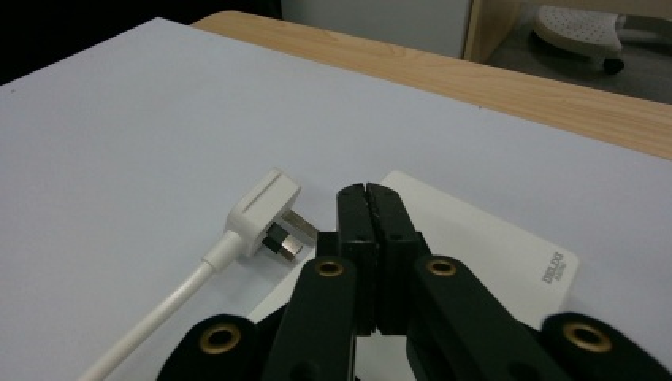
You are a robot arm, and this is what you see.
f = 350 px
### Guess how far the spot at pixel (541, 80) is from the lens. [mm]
288mm

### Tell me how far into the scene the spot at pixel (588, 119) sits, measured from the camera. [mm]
248mm

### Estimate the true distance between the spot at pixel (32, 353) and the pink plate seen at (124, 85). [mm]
no pink plate in view

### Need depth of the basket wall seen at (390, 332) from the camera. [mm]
not in frame

